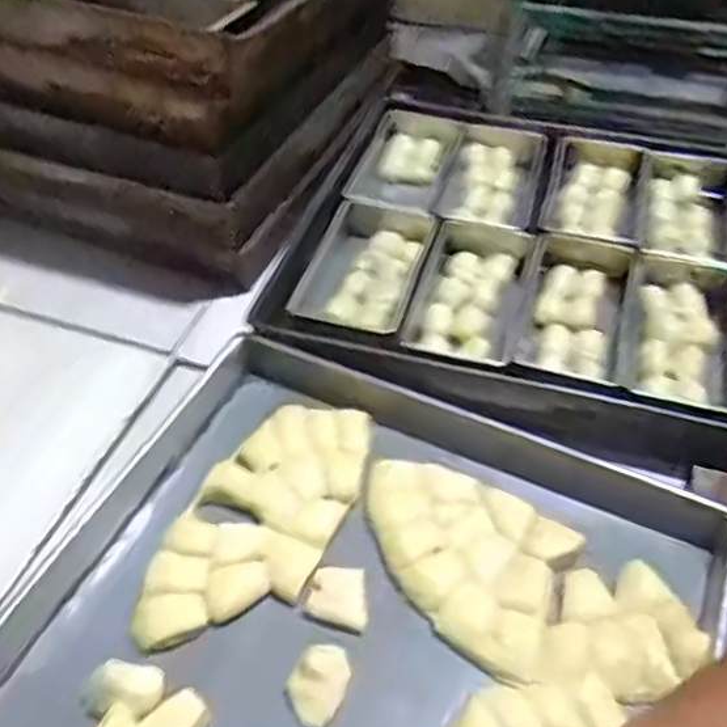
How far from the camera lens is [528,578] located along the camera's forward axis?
599 mm

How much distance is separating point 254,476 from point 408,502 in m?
0.13

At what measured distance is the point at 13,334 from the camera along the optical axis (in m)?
0.83

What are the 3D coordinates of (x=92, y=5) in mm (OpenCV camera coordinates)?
(-233, -307, 668)

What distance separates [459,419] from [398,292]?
7.59 inches

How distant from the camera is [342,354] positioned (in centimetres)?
70.4

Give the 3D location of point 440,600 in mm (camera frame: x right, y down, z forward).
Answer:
(58, 176, 586)

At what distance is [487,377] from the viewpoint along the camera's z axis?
0.69 metres

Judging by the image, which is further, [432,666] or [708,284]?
[708,284]

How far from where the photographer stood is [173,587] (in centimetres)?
59.3

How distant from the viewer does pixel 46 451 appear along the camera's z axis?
84.2 cm

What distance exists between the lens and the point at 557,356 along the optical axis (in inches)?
30.15

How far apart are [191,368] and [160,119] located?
23.3cm

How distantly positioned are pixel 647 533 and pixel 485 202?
462 millimetres

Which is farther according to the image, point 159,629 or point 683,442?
point 683,442

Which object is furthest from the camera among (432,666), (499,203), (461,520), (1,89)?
(499,203)

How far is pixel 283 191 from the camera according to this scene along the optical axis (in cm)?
86.9

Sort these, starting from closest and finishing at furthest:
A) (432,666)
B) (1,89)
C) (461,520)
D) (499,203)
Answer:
1. (432,666)
2. (461,520)
3. (1,89)
4. (499,203)

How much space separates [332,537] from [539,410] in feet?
0.71

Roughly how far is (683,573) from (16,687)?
1.675 ft

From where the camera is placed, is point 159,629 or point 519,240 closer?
point 159,629

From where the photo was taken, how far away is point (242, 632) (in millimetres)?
583

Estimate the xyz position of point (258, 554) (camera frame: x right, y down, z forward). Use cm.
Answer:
(-8.2, 14.9, 61.4)
